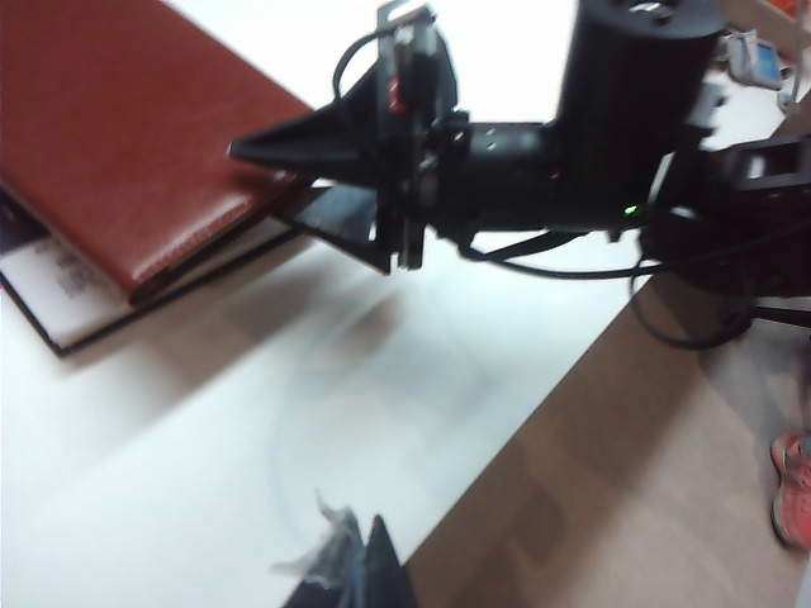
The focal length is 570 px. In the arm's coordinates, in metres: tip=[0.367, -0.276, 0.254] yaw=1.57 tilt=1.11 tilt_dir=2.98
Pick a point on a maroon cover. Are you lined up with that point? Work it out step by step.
Maroon cover: at (124, 104)
Where the gripper would land if it went straight down: below the picture
Offset right in the picture ≈ -0.111 m
Offset up in the picture ≈ 0.239 m
Picture right, in the arm's axes = (cos(yaw), sin(yaw)) = (cos(1.57), sin(1.57)) = (0.001, 1.000)
Picture up, in the arm's axes = (-sin(yaw), cos(yaw)) = (-1.000, 0.001)
Move = offset right * picture right + offset up * picture up = -0.111 * (0.001, 1.000) + 0.239 * (-1.000, 0.001) = (-0.239, -0.111) m
Goal = tip + move = (0.367, -0.276) + (-0.239, -0.111) = (0.128, -0.387) m
Length of the move = sqrt((-0.239)^2 + (-0.111)^2) = 0.264 m
Lined up (within 0.02 m)? 0.264 >= 0.02, so no
